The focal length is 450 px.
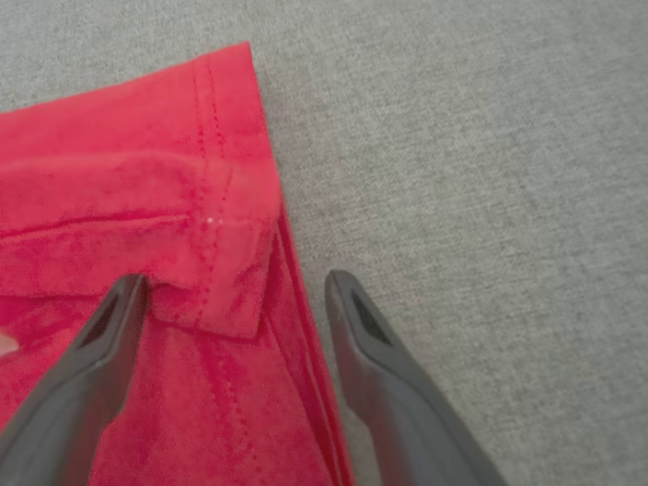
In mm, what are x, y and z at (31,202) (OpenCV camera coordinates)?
(-73, -11, 103)

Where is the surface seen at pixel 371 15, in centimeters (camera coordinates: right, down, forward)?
(1.5, -7.7, 16.0)

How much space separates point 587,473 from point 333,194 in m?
0.083

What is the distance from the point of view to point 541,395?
9.9 centimetres

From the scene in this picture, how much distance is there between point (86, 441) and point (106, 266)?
49 millimetres

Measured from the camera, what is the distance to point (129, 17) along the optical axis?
0.172 metres

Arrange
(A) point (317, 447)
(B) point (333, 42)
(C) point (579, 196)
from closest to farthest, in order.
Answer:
(A) point (317, 447), (C) point (579, 196), (B) point (333, 42)

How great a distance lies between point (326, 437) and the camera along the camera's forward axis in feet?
0.314

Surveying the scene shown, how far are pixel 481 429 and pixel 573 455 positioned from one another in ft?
0.058

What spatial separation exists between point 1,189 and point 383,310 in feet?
0.330

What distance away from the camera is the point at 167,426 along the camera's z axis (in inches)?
3.74

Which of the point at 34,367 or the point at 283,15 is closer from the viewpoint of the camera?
the point at 34,367

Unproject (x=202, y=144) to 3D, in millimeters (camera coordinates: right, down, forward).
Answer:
(-34, -28, 123)

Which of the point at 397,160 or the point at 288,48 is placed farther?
the point at 288,48

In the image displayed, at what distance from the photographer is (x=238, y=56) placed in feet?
0.463

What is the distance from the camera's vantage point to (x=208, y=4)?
172 mm

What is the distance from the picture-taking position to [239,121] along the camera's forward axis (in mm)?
127

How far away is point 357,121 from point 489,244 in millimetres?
51

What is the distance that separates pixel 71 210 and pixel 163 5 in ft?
0.367

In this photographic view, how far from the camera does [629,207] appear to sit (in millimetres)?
119

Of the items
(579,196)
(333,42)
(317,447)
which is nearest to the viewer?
(317,447)

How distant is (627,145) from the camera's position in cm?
12.8

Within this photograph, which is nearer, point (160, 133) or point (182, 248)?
point (182, 248)
